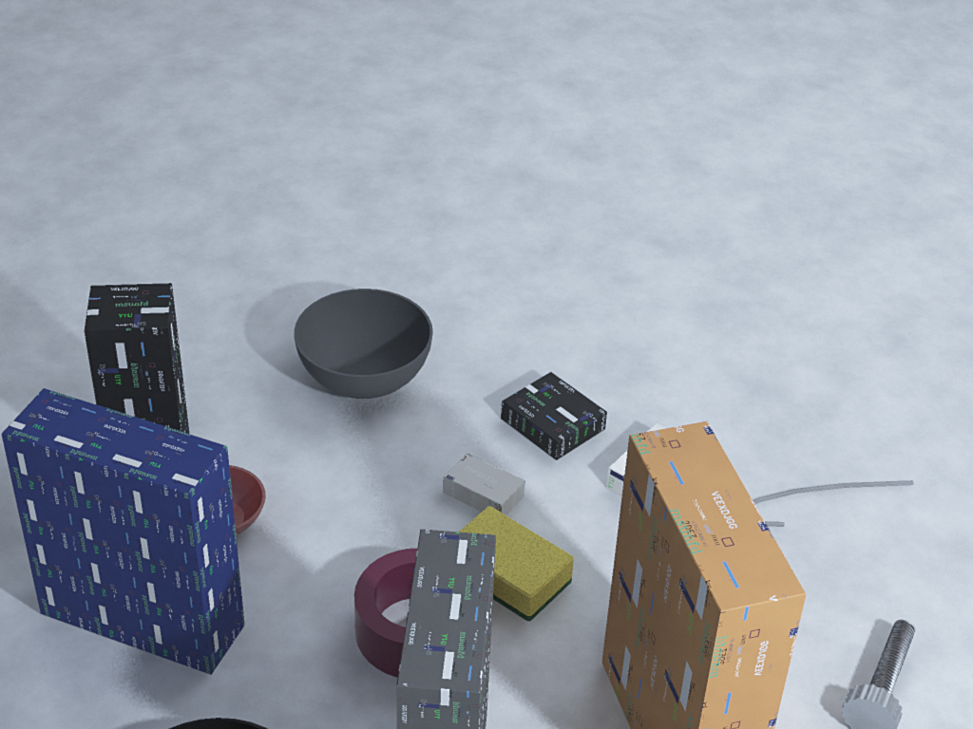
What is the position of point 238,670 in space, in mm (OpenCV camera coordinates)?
(-215, 266, 1439)

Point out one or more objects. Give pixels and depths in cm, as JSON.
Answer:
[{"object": "box", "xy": [448, 633], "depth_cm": 119.1}]

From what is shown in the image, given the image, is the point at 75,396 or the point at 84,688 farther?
the point at 75,396

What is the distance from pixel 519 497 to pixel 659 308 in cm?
34.6

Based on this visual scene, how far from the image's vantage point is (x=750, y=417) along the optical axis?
1.708 metres

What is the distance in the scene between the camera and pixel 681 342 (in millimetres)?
1796

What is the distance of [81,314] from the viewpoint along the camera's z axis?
70.82 inches

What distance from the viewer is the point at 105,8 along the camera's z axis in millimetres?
2307

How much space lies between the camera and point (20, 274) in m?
1.848

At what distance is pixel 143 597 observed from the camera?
4.593 feet

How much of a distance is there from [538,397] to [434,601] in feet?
1.631

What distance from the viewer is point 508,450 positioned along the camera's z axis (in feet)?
5.442

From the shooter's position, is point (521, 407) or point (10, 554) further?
point (521, 407)

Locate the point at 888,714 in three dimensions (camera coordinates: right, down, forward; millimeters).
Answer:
(334, 291, 1377)

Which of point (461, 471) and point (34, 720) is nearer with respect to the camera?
point (34, 720)

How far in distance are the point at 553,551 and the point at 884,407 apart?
432 millimetres

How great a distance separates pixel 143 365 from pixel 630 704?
532mm

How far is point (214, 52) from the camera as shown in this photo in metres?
2.225
